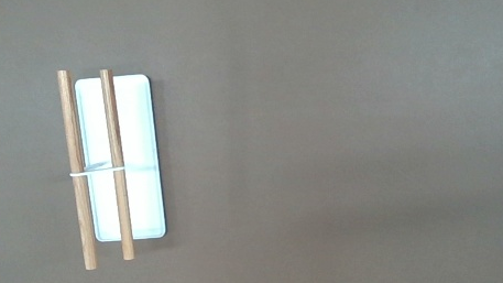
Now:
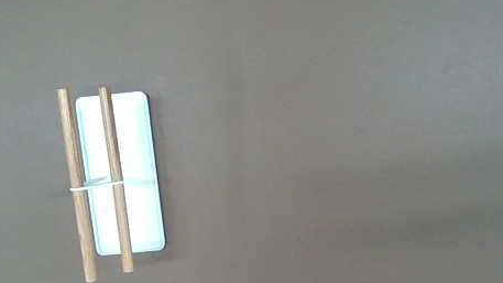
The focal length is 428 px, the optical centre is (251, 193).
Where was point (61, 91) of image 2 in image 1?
[61, 73]
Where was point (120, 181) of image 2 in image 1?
[121, 166]
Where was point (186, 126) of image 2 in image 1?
[189, 111]
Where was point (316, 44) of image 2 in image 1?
[324, 29]
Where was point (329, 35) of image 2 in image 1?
[337, 20]
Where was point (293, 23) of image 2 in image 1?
[300, 7]
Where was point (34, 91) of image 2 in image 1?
[33, 73]
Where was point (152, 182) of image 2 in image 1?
[153, 168]
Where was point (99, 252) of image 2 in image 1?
[99, 239]
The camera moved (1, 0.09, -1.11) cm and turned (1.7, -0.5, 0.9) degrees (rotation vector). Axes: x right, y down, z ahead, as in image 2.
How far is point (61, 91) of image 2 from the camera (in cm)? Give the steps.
In image 1: (61, 73)
Lens distortion: small
Corrected for the turn = (61, 73) rotated by (-1.7, 0.5, -0.9) degrees = (65, 90)
Parallax in x = 65 - 61 = 4 px, too small to triangulate
Depth by eye ≈ 50.2 cm
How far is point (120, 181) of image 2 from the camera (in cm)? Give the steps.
In image 1: (121, 166)
Lens distortion: small
Corrected for the turn = (121, 166) rotated by (-1.7, 0.5, -0.9) degrees = (125, 181)
Parallax in x = 125 - 120 = 5 px, too small to triangulate
Depth by eye ≈ 55.1 cm
